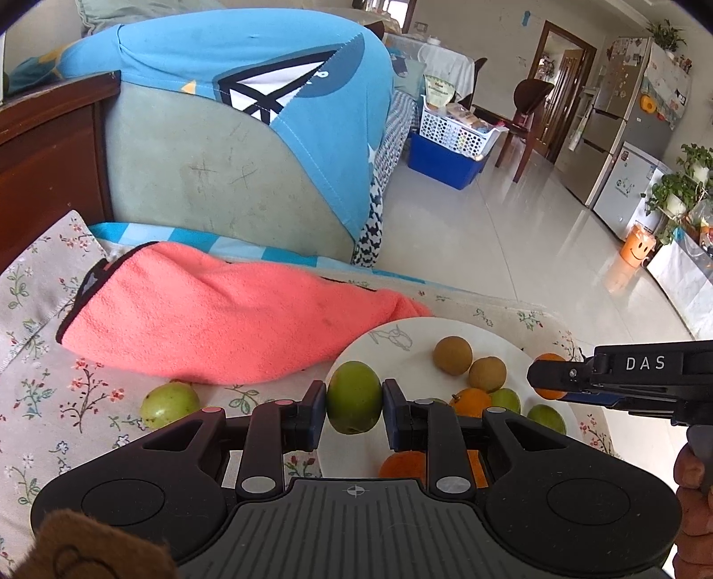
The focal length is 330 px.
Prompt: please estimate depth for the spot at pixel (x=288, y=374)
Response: 216 millimetres

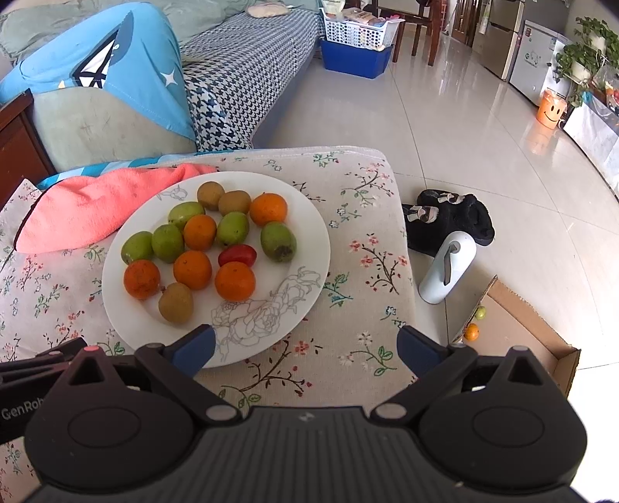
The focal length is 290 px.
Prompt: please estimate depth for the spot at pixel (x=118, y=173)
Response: 290 millimetres

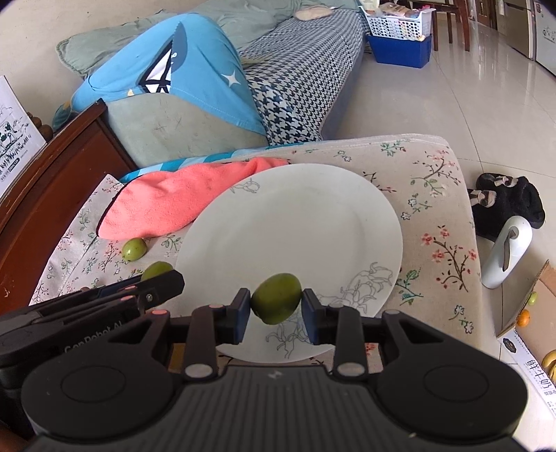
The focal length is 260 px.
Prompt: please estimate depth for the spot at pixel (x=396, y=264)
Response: 174 millimetres

